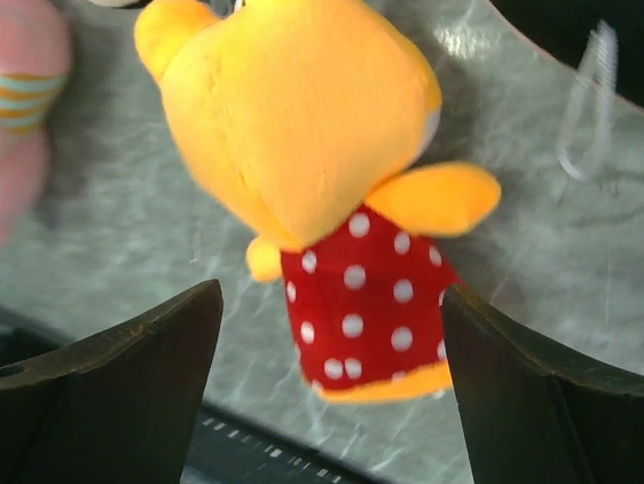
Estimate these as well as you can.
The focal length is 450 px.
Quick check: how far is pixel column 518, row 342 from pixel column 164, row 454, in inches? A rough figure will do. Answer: They're about 3 in apart.
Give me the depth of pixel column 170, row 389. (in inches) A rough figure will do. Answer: Looks like 4 in.
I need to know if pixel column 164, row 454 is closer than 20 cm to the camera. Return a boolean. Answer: true
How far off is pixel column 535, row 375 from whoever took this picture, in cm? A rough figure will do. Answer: 7 cm.
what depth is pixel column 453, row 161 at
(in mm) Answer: Roughly 210 mm from the viewpoint.
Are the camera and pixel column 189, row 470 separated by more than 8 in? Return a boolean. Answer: true
